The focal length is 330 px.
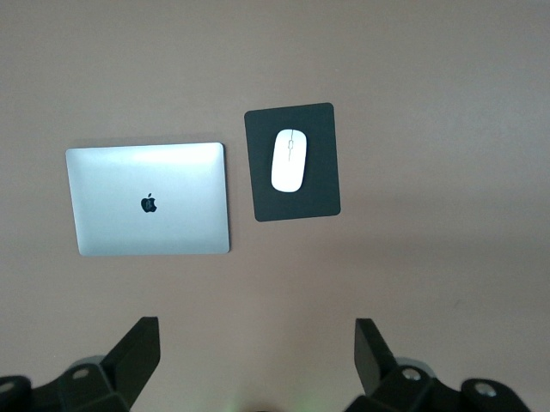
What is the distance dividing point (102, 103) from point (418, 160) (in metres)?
0.598

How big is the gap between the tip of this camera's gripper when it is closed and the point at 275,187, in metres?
0.469

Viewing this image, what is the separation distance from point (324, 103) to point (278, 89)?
0.284 feet

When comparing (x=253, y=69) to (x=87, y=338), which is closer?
(x=253, y=69)

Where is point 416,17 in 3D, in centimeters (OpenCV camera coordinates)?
(24.2, -33.6, 57.6)

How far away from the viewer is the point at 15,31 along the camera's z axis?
60.4 centimetres

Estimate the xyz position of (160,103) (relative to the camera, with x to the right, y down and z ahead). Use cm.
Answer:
(-21.8, -19.7, 61.5)

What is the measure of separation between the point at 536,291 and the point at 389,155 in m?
0.398

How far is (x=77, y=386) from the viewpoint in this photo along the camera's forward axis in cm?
9.8

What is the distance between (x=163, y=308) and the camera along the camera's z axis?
68.0cm

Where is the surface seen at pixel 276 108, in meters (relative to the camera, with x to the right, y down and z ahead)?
(-0.003, -0.185, 0.609)

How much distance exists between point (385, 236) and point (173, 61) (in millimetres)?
513

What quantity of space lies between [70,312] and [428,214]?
752 millimetres

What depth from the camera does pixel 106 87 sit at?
0.614 m

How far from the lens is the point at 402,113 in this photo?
1.979 feet

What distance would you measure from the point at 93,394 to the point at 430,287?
671 millimetres

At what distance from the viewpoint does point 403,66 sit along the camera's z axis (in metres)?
0.590

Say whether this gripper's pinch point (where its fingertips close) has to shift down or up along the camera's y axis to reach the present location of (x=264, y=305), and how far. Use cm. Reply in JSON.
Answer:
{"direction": "down", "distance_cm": 13.0}

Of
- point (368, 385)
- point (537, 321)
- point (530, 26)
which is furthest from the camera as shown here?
point (537, 321)

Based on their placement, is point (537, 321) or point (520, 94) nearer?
point (520, 94)

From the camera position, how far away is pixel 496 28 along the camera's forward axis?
575 millimetres

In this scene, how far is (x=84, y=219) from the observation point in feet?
2.130

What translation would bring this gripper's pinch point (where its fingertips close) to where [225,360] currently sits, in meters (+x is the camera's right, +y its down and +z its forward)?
(-0.099, 0.253, 0.530)

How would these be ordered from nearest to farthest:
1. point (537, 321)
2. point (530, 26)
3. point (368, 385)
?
point (368, 385)
point (530, 26)
point (537, 321)

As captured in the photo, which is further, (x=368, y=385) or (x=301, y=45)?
(x=301, y=45)

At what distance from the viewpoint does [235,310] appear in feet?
2.216

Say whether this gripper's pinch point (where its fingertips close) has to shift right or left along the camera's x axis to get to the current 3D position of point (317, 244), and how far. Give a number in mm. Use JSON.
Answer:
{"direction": "right", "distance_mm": 88}
